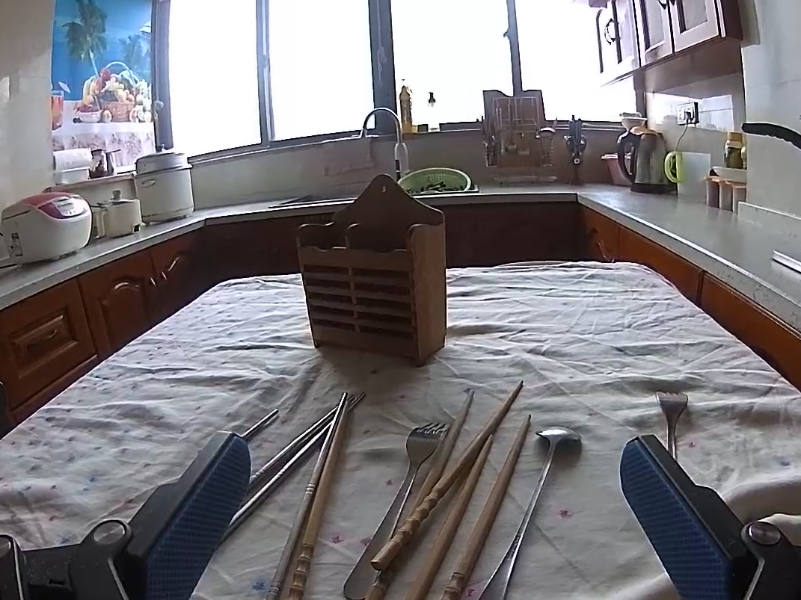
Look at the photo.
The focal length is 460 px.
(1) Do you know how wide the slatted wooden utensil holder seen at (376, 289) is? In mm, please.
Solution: about 159 mm
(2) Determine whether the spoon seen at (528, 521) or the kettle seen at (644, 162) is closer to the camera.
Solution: the spoon
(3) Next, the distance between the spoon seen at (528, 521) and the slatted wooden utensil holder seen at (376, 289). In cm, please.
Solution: about 27.9 cm
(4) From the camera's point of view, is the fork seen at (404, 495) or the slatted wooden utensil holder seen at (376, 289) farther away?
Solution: the slatted wooden utensil holder
